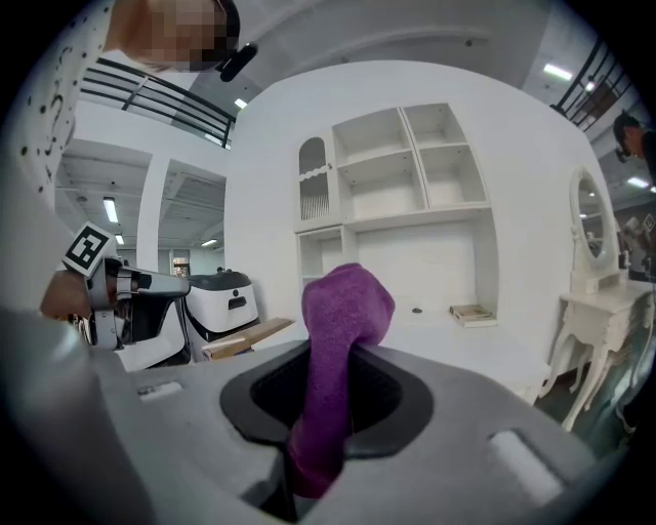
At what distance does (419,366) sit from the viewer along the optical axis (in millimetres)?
62

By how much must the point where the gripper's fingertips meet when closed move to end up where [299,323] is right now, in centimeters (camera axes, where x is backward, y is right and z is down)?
(-67.3, -15.4, 26.6)

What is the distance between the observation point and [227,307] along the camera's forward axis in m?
0.938

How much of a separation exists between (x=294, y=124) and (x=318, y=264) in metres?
1.400

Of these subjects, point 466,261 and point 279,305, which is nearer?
point 466,261

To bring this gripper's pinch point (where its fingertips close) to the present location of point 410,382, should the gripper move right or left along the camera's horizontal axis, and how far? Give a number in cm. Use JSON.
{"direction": "right", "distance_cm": 4.0}

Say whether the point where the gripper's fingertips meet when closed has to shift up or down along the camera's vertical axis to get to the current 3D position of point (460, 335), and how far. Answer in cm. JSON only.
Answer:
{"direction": "down", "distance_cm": 22.4}

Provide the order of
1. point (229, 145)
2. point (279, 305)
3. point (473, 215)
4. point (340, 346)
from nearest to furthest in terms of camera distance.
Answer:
point (340, 346), point (473, 215), point (279, 305), point (229, 145)

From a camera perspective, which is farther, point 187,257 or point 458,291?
point 187,257

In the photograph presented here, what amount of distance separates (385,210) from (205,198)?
307.0 cm

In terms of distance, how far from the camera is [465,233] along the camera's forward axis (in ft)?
2.272

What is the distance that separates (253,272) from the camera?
1423mm

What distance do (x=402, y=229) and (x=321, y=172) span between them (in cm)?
55.8

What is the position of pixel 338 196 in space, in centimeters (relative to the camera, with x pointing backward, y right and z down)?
(-73.4, 4.1, -33.0)

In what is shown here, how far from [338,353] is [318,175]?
34.54 inches

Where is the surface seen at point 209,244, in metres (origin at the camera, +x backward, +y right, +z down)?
(-4.706, -4.299, -0.654)

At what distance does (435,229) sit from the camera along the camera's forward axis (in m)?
0.769

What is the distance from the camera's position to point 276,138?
1307mm

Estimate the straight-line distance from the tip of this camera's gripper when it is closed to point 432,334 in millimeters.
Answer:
622

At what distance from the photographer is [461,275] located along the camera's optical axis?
0.706 m

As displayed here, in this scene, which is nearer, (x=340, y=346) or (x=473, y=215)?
(x=340, y=346)

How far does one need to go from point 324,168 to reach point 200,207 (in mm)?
3292

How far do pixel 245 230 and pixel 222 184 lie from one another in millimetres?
1082

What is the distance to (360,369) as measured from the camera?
0.263 feet

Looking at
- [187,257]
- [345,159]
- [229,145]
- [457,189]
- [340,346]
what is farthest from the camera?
[187,257]

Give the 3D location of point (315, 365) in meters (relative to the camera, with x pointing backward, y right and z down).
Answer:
(-0.089, -0.010, 0.065)

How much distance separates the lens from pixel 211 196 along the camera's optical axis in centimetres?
225.4
